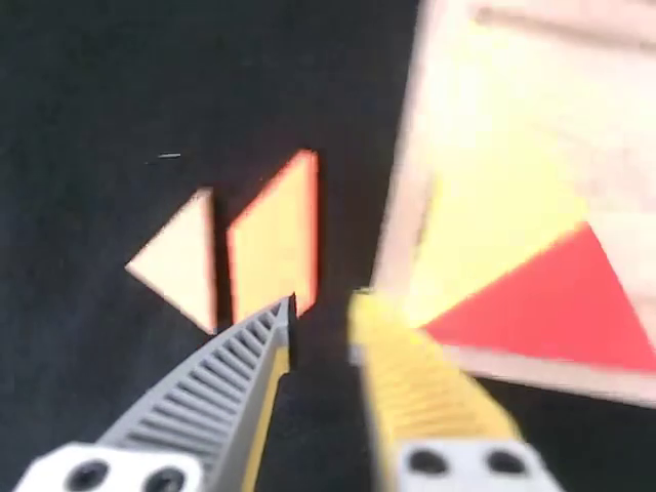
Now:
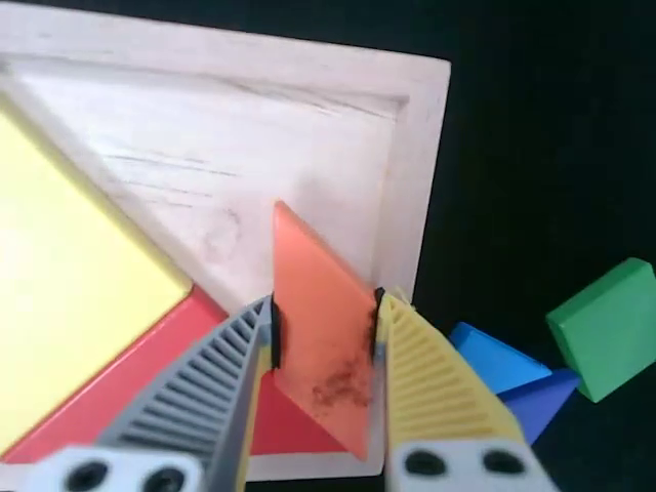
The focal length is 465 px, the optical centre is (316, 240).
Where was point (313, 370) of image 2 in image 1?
out of view
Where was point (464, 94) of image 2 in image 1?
out of view
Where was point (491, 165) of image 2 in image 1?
out of view
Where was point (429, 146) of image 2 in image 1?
out of view
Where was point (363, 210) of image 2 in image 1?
out of view
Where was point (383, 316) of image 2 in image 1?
moved
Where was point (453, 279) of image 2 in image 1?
out of view
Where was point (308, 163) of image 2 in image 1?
out of view
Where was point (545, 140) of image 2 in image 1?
out of view
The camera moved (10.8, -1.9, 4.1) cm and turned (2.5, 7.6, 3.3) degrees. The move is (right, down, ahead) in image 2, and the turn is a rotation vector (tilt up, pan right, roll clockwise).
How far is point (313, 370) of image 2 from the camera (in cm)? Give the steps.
In image 1: out of view, so can't triangulate
Depth ~ 12.5 cm
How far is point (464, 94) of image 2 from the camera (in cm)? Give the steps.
In image 1: out of view, so can't triangulate
Depth ~ 13.1 cm
